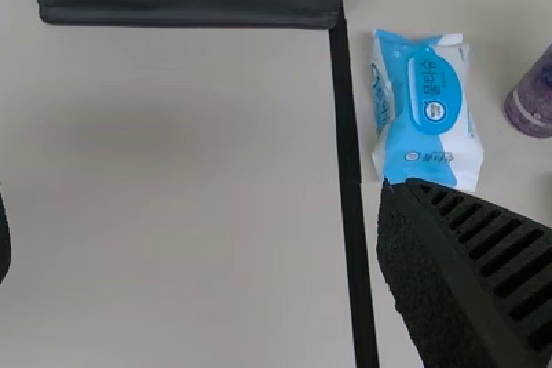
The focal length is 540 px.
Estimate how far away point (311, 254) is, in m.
0.445
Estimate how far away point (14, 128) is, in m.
0.489
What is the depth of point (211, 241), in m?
0.447
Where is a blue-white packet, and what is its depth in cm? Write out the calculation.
Position in the image: (428, 139)
Edge pixels: (375, 111), (469, 110)
Apparent span = √((469 - 375)² + (111 - 110)²) = 94 px
Real span ≈ 7.8 cm
Distance = focal length · real span / apparent span = 540 · 7.8 / 94 = 44.8 cm
